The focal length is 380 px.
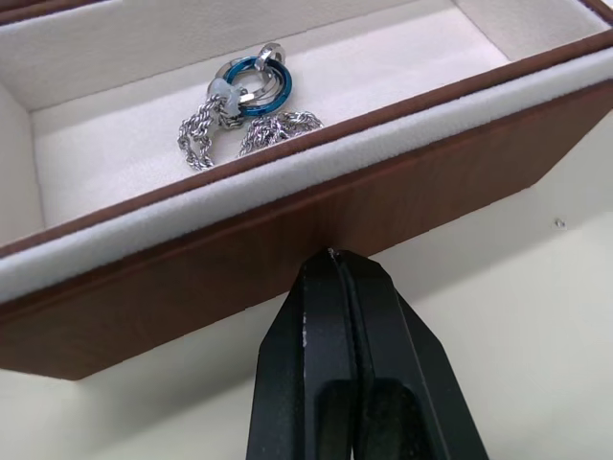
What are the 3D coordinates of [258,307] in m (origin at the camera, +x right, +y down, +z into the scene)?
(-0.014, 0.023, 0.114)

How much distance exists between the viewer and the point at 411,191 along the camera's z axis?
3.44 inches

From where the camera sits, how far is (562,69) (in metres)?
0.078

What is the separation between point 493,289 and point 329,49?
11.6cm

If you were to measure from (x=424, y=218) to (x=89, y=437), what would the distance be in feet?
0.362

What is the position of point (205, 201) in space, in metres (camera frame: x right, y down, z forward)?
(-0.018, -0.005, 0.068)

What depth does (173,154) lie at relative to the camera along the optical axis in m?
0.139

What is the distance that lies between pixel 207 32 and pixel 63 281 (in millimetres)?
122

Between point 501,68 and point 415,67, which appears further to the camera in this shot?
point 415,67

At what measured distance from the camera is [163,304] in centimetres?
8.6

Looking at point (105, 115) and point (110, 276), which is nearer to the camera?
point (110, 276)

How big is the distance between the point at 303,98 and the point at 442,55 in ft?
0.205

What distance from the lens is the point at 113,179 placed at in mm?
134

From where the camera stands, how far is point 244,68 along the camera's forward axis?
0.490 ft

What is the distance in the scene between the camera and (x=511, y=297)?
11.3 cm

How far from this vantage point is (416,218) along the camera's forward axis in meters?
0.108

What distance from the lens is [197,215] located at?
69mm

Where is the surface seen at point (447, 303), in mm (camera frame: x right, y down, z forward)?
(43, 22, 112)

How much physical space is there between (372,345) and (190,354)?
0.220ft

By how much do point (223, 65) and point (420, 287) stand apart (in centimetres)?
11.7

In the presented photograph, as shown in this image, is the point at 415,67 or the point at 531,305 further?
the point at 415,67

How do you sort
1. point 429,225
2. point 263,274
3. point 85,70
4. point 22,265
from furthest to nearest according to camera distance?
point 85,70 > point 429,225 > point 263,274 > point 22,265

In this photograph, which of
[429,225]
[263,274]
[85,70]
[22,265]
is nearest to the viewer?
[22,265]
